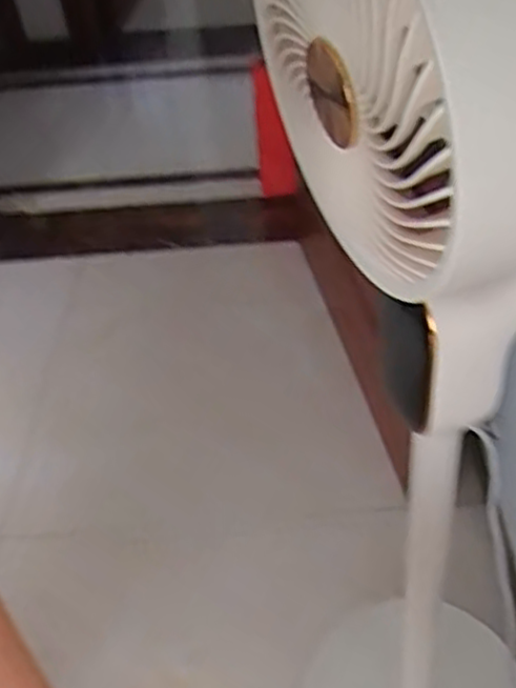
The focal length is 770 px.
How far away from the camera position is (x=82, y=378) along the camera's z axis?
159.1 cm

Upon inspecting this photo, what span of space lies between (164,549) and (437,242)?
3.434 ft

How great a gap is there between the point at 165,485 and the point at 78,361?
0.362 meters

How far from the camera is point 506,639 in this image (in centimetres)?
97.5

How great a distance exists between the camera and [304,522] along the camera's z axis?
4.139ft

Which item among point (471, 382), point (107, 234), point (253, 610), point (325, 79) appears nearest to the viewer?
point (325, 79)

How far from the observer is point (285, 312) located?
5.260 feet

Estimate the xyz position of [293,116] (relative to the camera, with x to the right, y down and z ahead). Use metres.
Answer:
(0.024, -0.149, 0.506)

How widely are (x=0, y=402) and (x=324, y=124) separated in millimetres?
1222

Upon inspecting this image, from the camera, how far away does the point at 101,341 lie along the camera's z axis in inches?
65.00

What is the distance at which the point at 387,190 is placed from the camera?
1.305ft

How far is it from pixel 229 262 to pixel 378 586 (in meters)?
0.871

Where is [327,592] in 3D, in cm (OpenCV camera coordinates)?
(10.3, 36.8, 114.1)

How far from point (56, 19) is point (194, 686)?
7.762ft

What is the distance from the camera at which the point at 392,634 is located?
1.038 meters

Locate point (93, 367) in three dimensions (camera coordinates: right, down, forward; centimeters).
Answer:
(-33.3, 4.8, 160.8)

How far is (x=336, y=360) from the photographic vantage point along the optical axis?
144.7 centimetres

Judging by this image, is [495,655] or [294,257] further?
[294,257]

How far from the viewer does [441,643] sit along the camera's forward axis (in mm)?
1008

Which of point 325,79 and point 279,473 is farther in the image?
point 279,473

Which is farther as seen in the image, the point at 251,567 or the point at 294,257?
the point at 294,257

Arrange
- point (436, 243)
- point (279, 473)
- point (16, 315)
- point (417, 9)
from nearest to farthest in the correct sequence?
point (417, 9) → point (436, 243) → point (279, 473) → point (16, 315)

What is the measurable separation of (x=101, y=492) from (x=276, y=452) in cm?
32.2
